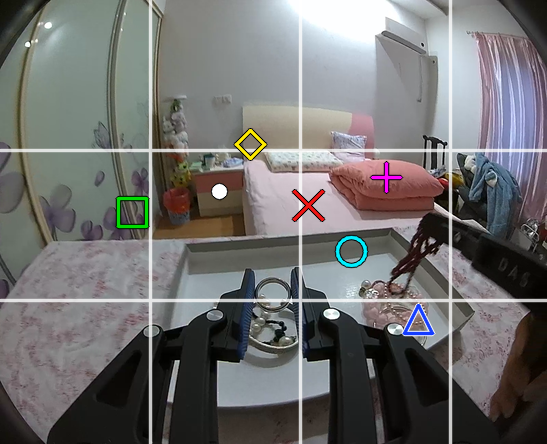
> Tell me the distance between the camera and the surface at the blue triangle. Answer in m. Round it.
approximately 0.2 metres
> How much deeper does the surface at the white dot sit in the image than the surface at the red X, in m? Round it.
approximately 0.7 metres
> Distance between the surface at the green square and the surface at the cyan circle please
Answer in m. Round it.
approximately 1.5 metres
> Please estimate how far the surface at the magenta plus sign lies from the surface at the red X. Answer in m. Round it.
approximately 0.5 metres
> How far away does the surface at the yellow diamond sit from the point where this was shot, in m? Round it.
approximately 2.0 metres
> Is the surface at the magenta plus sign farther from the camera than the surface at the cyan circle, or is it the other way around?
the surface at the magenta plus sign
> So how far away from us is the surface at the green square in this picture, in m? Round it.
approximately 1.3 metres
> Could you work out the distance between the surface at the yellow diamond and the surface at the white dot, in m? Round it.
approximately 0.6 metres
